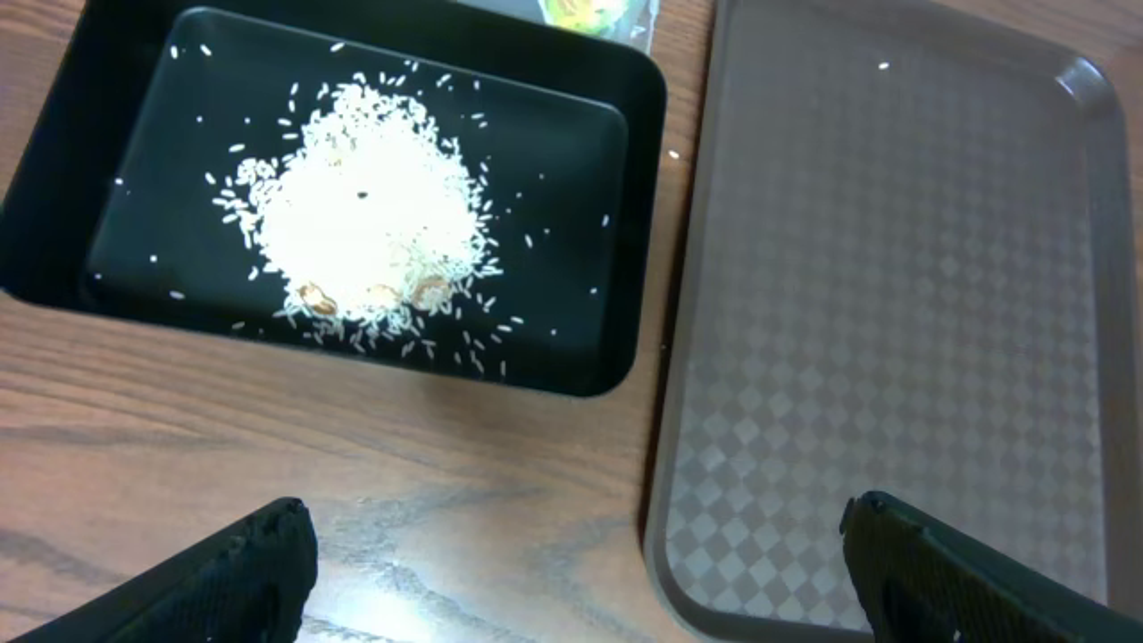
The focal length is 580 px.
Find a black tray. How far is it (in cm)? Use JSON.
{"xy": [590, 365], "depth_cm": 30.6}
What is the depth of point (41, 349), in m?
0.262
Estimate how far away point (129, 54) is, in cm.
27.8
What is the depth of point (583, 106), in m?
0.335
